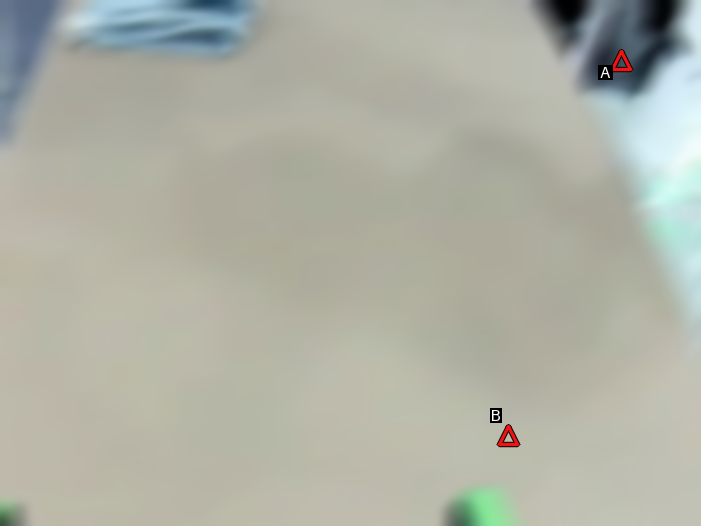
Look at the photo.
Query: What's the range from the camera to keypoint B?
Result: I'd estimate 518 mm.
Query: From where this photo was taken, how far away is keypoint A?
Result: Keypoint A sits about 2744 mm away.
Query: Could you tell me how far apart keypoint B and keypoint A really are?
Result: Just about 2566 mm.
